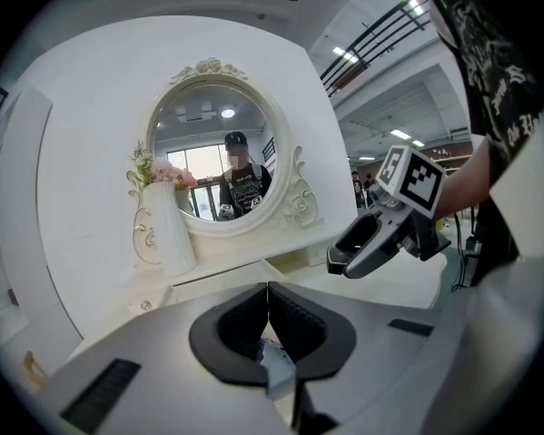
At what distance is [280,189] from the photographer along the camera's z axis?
1.538ft

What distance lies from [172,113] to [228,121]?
21.1 cm

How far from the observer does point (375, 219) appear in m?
0.196

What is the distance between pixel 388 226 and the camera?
0.145 m

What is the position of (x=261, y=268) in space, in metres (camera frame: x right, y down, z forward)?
(-0.024, 0.115, 0.297)

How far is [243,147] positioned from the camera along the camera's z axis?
1.527 ft

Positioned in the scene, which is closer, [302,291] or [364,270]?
[302,291]

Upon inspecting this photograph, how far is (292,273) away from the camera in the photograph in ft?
1.282

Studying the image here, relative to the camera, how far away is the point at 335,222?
0.605 m

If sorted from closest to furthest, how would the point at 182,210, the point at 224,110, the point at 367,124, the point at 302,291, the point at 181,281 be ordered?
the point at 302,291
the point at 181,281
the point at 182,210
the point at 224,110
the point at 367,124

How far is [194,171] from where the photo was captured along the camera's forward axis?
408 mm

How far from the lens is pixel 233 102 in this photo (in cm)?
43.2

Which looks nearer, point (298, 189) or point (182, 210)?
point (182, 210)

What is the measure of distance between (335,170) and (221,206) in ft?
1.777

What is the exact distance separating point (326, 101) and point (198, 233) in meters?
0.912

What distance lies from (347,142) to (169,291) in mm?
4886

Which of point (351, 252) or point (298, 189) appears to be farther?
point (298, 189)

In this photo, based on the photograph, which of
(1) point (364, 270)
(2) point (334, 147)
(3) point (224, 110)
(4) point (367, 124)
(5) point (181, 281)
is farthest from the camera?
(4) point (367, 124)

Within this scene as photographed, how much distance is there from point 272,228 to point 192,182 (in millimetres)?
311

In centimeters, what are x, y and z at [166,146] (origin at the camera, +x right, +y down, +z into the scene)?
(-35.2, -24.1, 36.1)

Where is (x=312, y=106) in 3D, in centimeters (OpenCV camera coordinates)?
(20.8, -55.8, 56.8)

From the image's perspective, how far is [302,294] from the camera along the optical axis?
0.264 ft

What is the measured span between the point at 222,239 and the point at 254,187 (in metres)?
0.205
